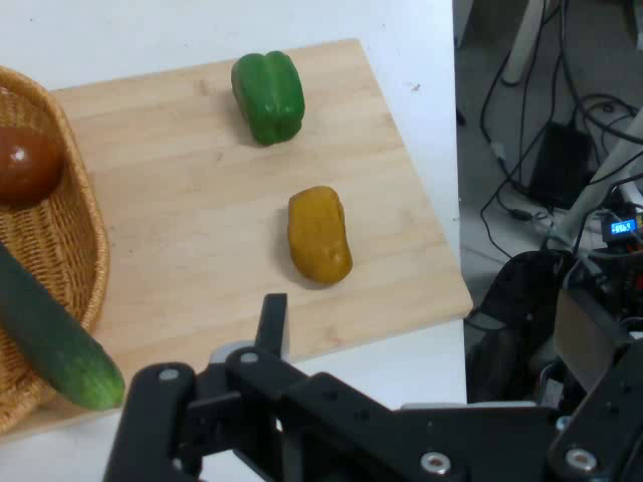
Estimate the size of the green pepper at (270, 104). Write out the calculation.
Real span ≈ 8.8 cm
Edges: (257, 54), (281, 141)
Apparent span = √((281 − 257)² + (141 − 54)²) = 90 px
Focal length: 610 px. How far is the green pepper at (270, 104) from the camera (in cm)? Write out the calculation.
Distance = focal length × real span ÷ apparent span = 610 × 8.8 ÷ 90 = 59.6 cm
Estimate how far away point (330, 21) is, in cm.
74.2
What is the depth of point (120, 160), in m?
0.615
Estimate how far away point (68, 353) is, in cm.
41.5
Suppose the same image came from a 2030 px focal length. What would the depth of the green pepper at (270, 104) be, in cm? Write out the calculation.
Distance = focal length × real span ÷ apparent span = 2030 × 8.8 ÷ 90 = 198.5 cm
